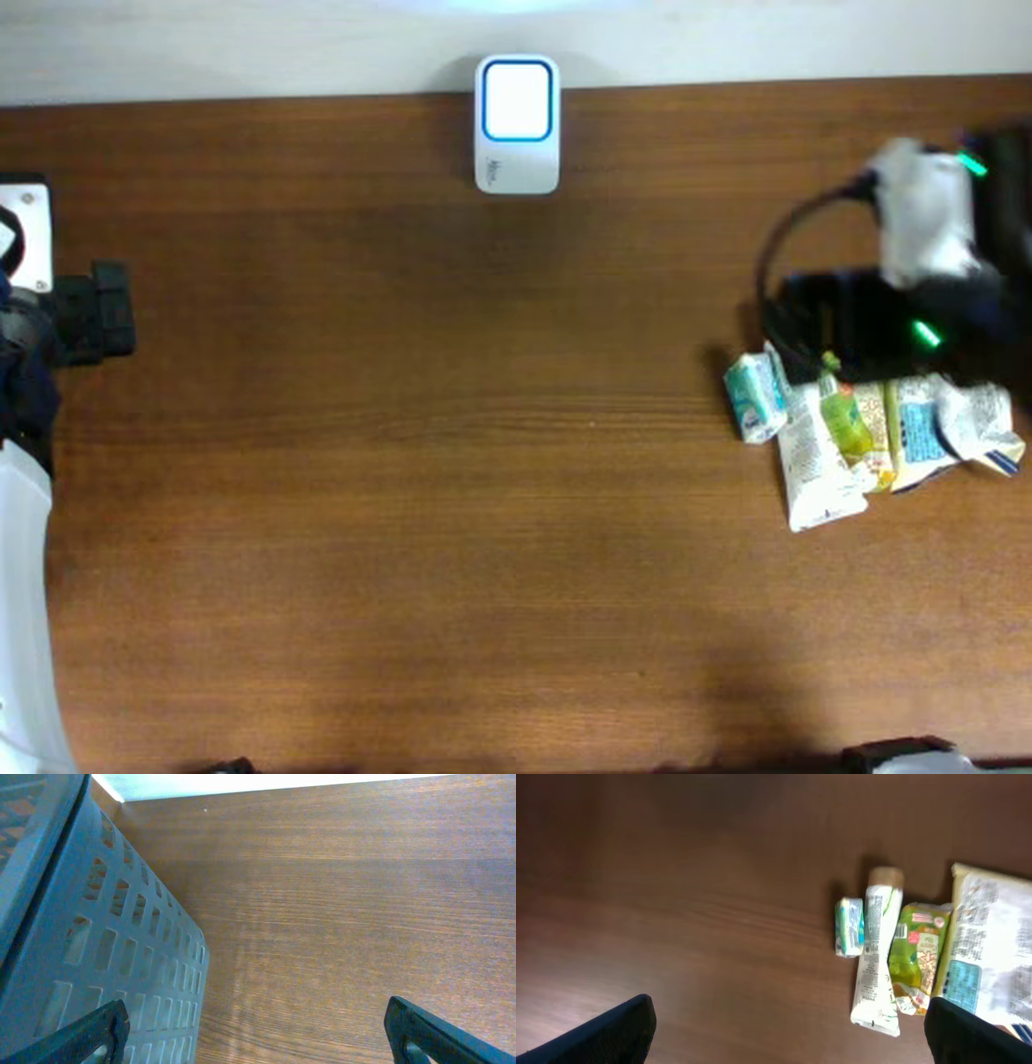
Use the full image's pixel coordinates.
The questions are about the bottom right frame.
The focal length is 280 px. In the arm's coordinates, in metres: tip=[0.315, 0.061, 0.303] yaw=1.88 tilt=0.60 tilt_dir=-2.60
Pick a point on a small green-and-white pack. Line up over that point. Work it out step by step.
Small green-and-white pack: pixel (849, 927)
Spot straight below the gripper: (823, 964)
Error right in the picture ~ 0.036 m
Error up in the picture ~ 0.050 m
Picture right, in the arm's axes = (cos(yaw), sin(yaw)) = (cos(1.88), sin(1.88)) = (-0.304, 0.953)
Picture up, in the arm's axes = (-sin(yaw), cos(yaw)) = (-0.953, -0.304)
Move = error right * picture right + error up * picture up = 0.036 * (-0.304, 0.953) + 0.050 * (-0.953, -0.304) = (-0.059, 0.019) m
Target = tip + move = (0.315, 0.061) + (-0.059, 0.019) = (0.256, 0.080) m
Distance to move = sqrt((-0.059)**2 + 0.019**2) = 0.062 m
Lined up before the move (within 0.02 m)? 0.062 >= 0.02, so no
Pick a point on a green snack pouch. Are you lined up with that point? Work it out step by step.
Green snack pouch: pixel (919, 948)
Spot straight below the gripper: (823, 964)
Error right in the picture ~ 0.123 m
Error up in the picture ~ 0.024 m
Picture right, in the arm's axes = (cos(yaw), sin(yaw)) = (cos(1.88), sin(1.88)) = (-0.304, 0.953)
Picture up, in the arm's axes = (-sin(yaw), cos(yaw)) = (-0.953, -0.304)
Move = error right * picture right + error up * picture up = 0.123 * (-0.304, 0.953) + 0.024 * (-0.953, -0.304) = (-0.060, 0.110) m
Target = tip + move = (0.315, 0.061) + (-0.060, 0.110) = (0.255, 0.171) m
Distance to move = sqrt((-0.060)**2 + 0.110**2) = 0.125 m
Lined up (within 0.02 m)? 0.125 >= 0.02, so no
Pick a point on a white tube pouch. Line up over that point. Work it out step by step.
White tube pouch: pixel (879, 961)
Spot straight below the gripper: (823, 964)
Error right in the picture ~ 0.073 m
Error up in the picture ~ 0.007 m
Picture right, in the arm's axes = (cos(yaw), sin(yaw)) = (cos(1.88), sin(1.88)) = (-0.304, 0.953)
Picture up, in the arm's axes = (-sin(yaw), cos(yaw)) = (-0.953, -0.304)
Move = error right * picture right + error up * picture up = 0.073 * (-0.304, 0.953) + 0.007 * (-0.953, -0.304) = (-0.029, 0.067) m
Target = tip + move = (0.315, 0.061) + (-0.029, 0.067) = (0.286, 0.128) m
Distance to move = sqrt((-0.029)**2 + 0.067**2) = 0.073 m
Lined up before the move (within 0.02 m)? 0.073 >= 0.02, so no
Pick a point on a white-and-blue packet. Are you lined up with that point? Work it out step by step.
White-and-blue packet: pixel (998, 948)
Spot straight below the gripper: (823, 964)
Error right in the picture ~ 0.211 m
Error up in the picture ~ 0.024 m
Picture right, in the arm's axes = (cos(yaw), sin(yaw)) = (cos(1.88), sin(1.88)) = (-0.304, 0.953)
Picture up, in the arm's axes = (-sin(yaw), cos(yaw)) = (-0.953, -0.304)
Move = error right * picture right + error up * picture up = 0.211 * (-0.304, 0.953) + 0.024 * (-0.953, -0.304) = (-0.087, 0.194) m
Target = tip + move = (0.315, 0.061) + (-0.087, 0.194) = (0.228, 0.255) m
Distance to move = sqrt((-0.087)**2 + 0.194**2) = 0.213 m
Lined up (within 0.02 m)? 0.213 >= 0.02, so no
